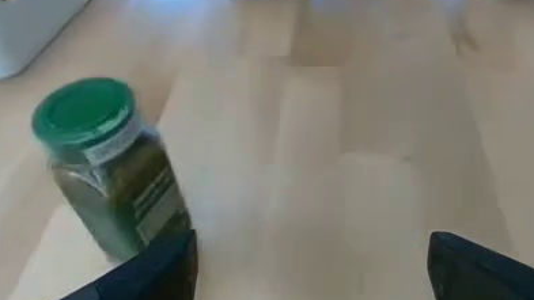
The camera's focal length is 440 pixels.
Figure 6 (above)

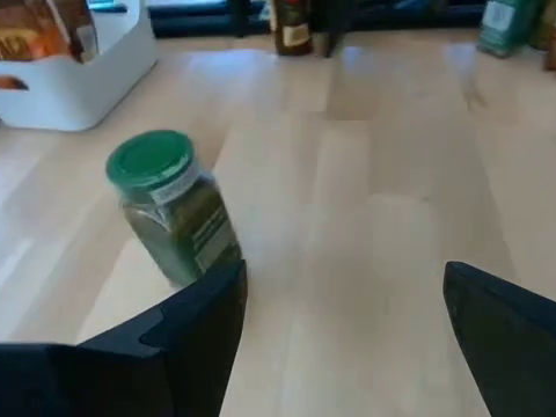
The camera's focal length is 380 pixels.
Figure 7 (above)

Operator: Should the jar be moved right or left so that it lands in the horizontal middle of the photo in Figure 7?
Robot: right
